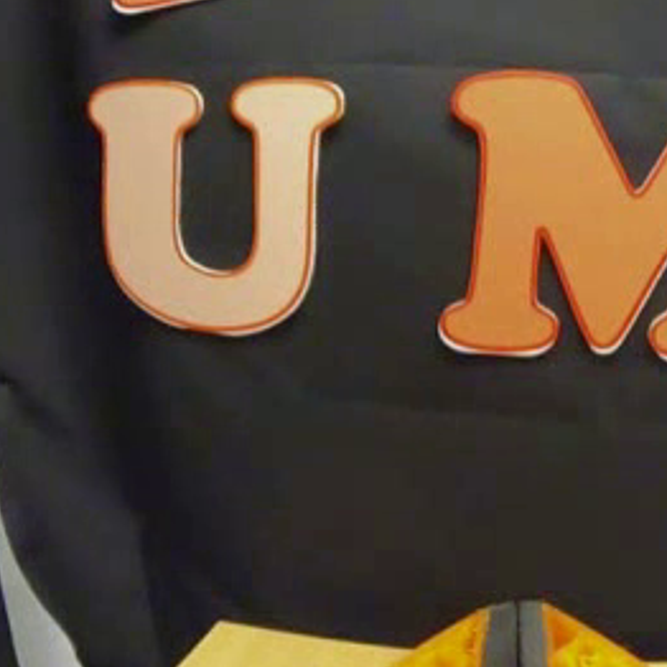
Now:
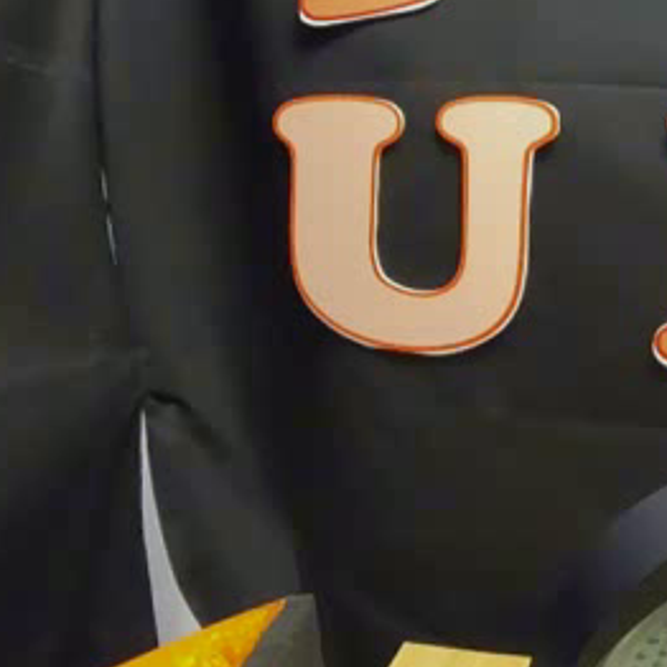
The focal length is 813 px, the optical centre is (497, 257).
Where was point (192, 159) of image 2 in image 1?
[24, 143]
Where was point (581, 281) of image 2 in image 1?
[373, 262]
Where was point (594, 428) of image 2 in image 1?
[389, 412]
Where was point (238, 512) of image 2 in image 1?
[71, 490]
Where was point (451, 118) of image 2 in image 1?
[245, 100]
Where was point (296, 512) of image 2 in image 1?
[129, 492]
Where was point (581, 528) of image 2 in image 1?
[383, 511]
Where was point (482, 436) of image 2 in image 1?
[283, 418]
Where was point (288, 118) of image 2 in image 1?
[101, 103]
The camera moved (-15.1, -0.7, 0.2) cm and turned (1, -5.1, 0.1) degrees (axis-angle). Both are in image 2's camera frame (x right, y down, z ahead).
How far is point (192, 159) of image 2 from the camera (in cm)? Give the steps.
In image 1: (24, 143)
Lens distortion: too large to triangulate
Estimated depth ≈ 99.1 cm
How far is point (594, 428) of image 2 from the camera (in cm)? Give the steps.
In image 1: (389, 412)
Lens distortion: too large to triangulate
Estimated depth ≈ 87.7 cm
